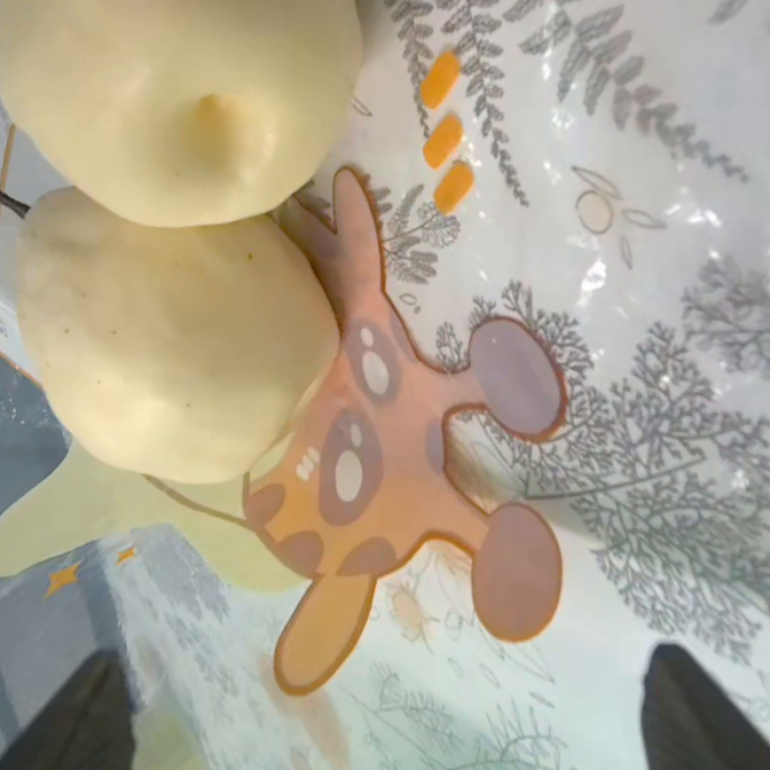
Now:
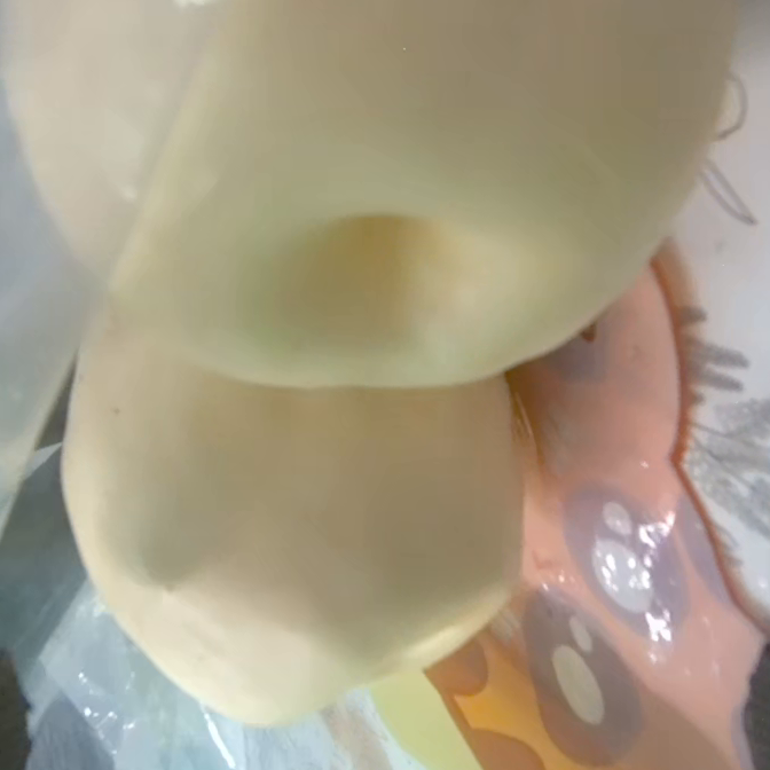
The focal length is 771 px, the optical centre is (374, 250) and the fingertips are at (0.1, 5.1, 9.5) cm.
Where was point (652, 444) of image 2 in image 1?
[373, 275]
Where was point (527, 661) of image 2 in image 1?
[317, 480]
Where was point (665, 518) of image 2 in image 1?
[384, 324]
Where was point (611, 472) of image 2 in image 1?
[361, 307]
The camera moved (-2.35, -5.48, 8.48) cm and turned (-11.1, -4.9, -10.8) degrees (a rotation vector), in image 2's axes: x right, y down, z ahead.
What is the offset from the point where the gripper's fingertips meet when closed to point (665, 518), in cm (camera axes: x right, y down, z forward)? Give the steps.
Match in image 1: (384, 324)
Lens distortion: small
Without the rotation = (384, 324) rotated by (11.1, 4.9, 10.8) degrees = (450, 182)
Disparity in y = 182 - 518 = -336 px
Pixels from centre = 182 - 250 = -68 px
Depth = (focal length · move down - pixels from centre · move ahead) / disparity = (771 · (-5.48) - (-68) · 8.48) / (-336) = (-4225.08 - (-576.64)) / (-336) = -3648.44 / (-336) = 10.9 cm
Right of the camera ≈ 4.1 cm
Down from the camera ≈ 3.5 cm
Offset = (right, down, depth) - fingertips = (4.1, 3.5, 10.9) - (0.1, 5.1, 9.5) = (4.0, -1.6, 1.4) cm
Would closing now pinch that exact spot? no
